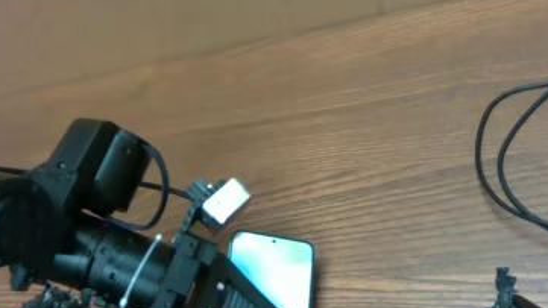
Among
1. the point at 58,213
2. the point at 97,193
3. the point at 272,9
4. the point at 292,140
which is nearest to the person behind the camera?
the point at 58,213

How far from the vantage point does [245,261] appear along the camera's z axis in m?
0.435

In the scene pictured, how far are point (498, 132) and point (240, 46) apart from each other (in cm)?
40.4

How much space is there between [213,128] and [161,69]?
19.5 centimetres

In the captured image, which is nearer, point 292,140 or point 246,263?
point 246,263

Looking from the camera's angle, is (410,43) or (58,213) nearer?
(58,213)

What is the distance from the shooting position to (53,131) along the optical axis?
2.622ft

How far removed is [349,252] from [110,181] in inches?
8.79

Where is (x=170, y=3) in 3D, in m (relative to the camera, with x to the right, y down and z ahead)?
(-0.148, -0.216, 0.706)

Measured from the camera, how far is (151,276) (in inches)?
14.23

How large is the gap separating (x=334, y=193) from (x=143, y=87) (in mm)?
402

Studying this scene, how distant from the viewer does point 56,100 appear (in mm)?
854

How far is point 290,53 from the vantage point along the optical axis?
0.682m

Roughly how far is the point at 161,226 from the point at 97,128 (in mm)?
223

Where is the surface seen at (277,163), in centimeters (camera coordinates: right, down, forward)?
(0.4, 1.0, 56.8)

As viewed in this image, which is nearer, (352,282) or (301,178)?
(352,282)

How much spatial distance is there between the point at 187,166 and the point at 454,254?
0.340 meters

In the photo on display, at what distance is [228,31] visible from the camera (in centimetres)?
72.6

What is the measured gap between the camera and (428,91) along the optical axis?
1.776 feet

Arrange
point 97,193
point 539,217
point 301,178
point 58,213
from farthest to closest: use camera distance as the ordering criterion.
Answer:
1. point 301,178
2. point 539,217
3. point 97,193
4. point 58,213

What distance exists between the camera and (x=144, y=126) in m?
0.710

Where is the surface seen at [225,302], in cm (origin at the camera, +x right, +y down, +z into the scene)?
(-3.7, 11.4, 38.5)

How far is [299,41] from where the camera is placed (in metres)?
0.691
